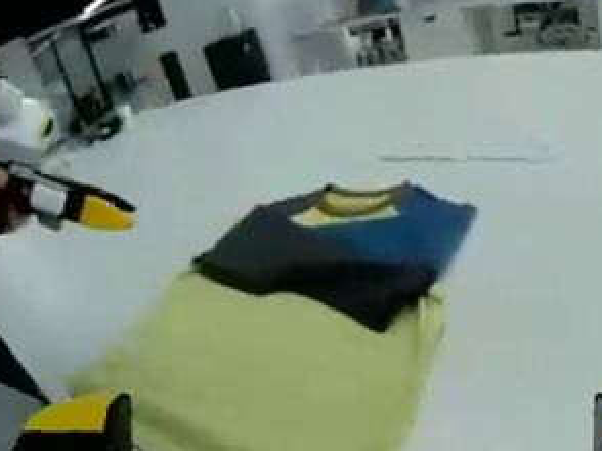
How far from the camera would you say the point at (191, 365) is? [cm] Tell me briefly.
Roughly 41.7 centimeters from the viewpoint.
Which has the larger depth value, the point at (574, 169) or the point at (39, 83)? Tell me briefly.
The farther one is the point at (39, 83).
Which is the more distant of the point at (420, 99) and the point at (474, 294)? Tell me briefly.
The point at (420, 99) is deeper.
Give the depth of the point at (459, 13) relative to the camera. [cm] Tell me briefly.
The depth is 211.6 centimeters.
